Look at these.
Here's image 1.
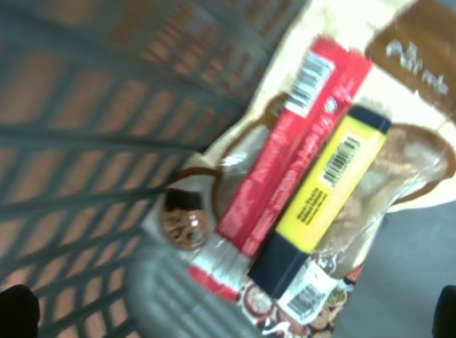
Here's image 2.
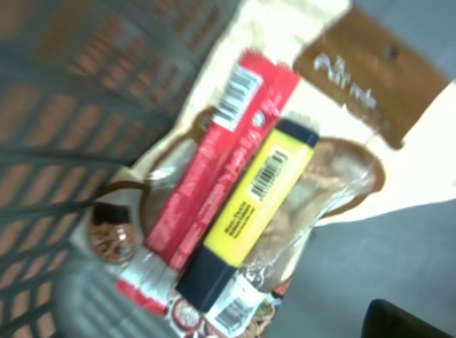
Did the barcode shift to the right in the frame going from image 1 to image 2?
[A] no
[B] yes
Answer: A
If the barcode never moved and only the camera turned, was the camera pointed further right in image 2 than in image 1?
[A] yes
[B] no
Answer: A
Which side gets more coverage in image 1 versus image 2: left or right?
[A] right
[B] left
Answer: B
